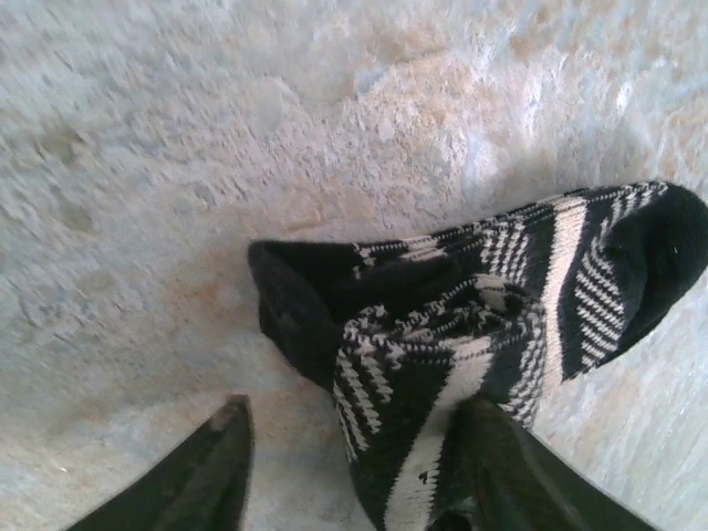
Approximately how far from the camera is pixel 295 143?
0.10m

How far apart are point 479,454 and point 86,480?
0.09 metres

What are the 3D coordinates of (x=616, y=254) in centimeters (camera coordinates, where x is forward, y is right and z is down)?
(14.6, 8.9, -0.4)

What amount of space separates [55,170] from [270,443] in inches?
3.30

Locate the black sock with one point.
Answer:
(487, 300)

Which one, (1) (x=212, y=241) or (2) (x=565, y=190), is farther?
(2) (x=565, y=190)

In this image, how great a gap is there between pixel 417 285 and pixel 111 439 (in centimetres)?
7.9

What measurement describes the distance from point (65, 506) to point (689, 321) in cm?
28.0

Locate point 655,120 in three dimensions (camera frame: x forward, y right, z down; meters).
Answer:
(0.159, 0.113, -0.055)

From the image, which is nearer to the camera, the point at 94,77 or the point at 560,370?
the point at 94,77

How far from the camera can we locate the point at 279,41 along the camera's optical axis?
0.291 feet

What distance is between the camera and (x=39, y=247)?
0.260 feet

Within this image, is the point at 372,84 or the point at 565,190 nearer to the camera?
the point at 372,84

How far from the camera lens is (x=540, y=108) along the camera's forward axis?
5.11 inches

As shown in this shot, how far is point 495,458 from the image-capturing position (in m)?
0.08

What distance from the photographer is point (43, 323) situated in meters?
0.08

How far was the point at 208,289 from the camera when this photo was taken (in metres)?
0.10

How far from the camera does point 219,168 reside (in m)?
0.09
